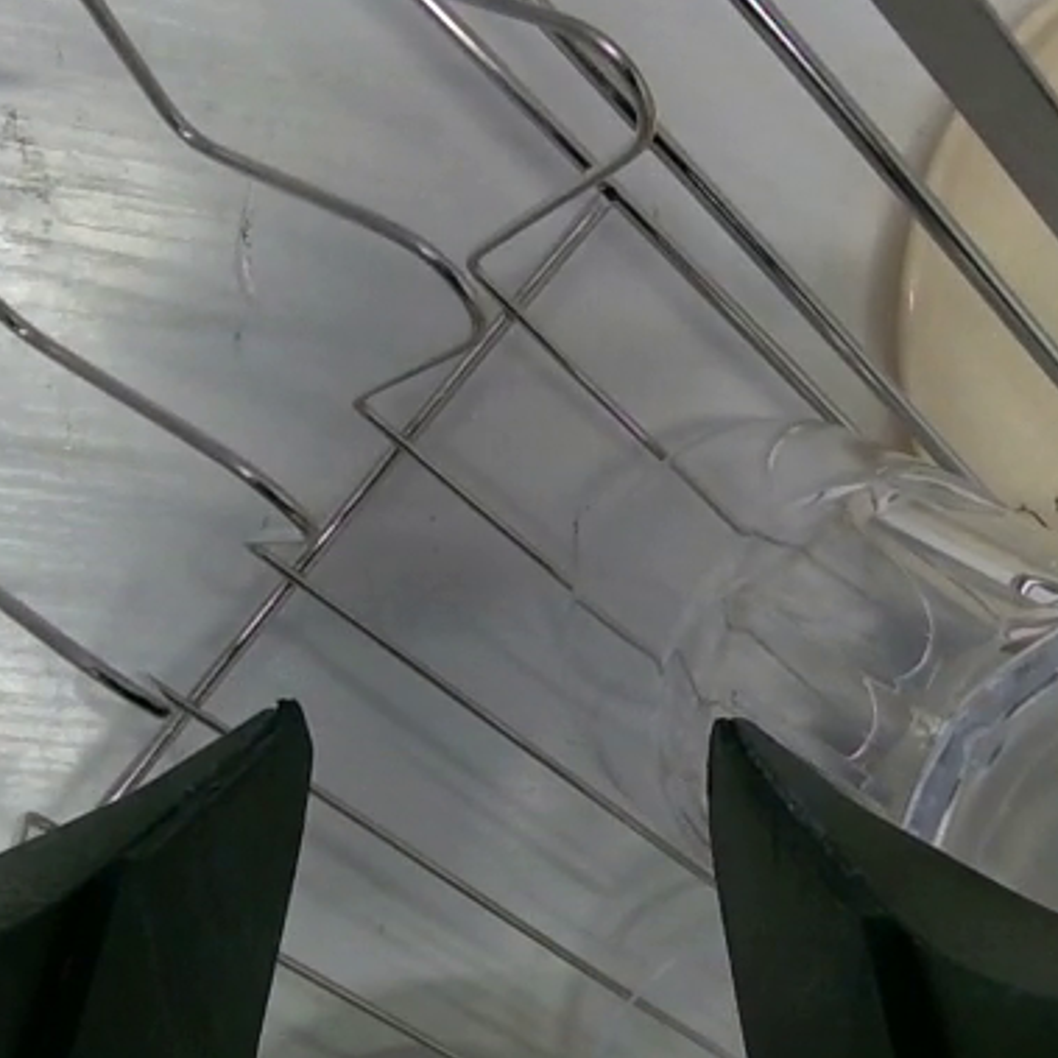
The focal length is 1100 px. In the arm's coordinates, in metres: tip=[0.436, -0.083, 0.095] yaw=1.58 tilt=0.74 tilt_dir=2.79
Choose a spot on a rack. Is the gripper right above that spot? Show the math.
Rack: at (531, 48)
Spot straight below the gripper: (402, 616)
Gap right in the picture ≈ 0.025 m
Gap up in the picture ≈ 0.110 m
Picture right, in the arm's axes = (cos(yaw), sin(yaw)) = (cos(1.58), sin(1.58)) = (-0.009, 1.000)
Picture up, in the arm's axes = (-sin(yaw), cos(yaw)) = (-1.000, -0.009)
Move = gap right * picture right + gap up * picture up = 0.025 * (-0.009, 1.000) + 0.110 * (-1.000, -0.009) = (-0.110, 0.024) m
Target = tip + move = (0.436, -0.083) + (-0.110, 0.024) = (0.326, -0.059) m
Distance to move = sqrt((-0.110)^2 + 0.024^2) = 0.113 m
Lined up (within 0.02 m)? 0.113 >= 0.02, so no
